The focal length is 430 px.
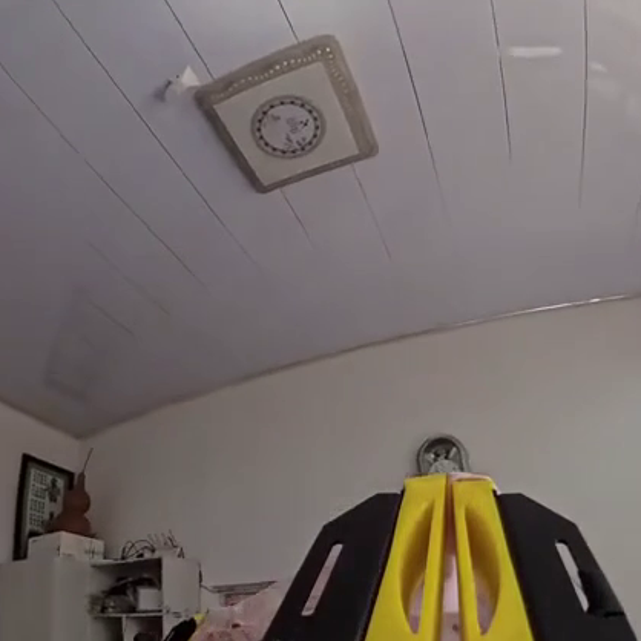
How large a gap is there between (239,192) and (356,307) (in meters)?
1.095

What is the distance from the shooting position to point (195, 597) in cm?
275.5

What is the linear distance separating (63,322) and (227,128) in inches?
74.08

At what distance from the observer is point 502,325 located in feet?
9.148

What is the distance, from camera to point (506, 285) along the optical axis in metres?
2.624

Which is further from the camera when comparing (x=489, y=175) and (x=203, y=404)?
(x=203, y=404)

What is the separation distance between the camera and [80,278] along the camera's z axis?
2.568 meters

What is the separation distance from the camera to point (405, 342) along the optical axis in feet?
10.034

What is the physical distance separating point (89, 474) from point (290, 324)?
290.8 cm

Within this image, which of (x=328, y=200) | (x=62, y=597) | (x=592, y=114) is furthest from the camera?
(x=62, y=597)

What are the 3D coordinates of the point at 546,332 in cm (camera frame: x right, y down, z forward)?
(146.1, 0.2, 261.1)

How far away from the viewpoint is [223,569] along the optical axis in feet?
9.098

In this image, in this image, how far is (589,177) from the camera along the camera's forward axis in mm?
1919

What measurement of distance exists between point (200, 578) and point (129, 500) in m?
1.171

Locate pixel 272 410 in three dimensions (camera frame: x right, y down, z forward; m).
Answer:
(-0.378, 0.664, 3.292)

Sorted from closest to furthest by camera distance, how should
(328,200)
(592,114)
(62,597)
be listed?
1. (592,114)
2. (328,200)
3. (62,597)

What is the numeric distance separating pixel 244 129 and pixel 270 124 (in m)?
0.108

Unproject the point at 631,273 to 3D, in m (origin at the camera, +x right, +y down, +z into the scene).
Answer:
(1.929, -0.453, 2.371)

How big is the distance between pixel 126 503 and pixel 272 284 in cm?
251.9

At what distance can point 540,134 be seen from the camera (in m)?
1.801

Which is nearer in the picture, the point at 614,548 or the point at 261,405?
the point at 614,548

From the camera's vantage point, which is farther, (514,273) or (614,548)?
(514,273)

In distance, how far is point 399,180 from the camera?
6.915 ft
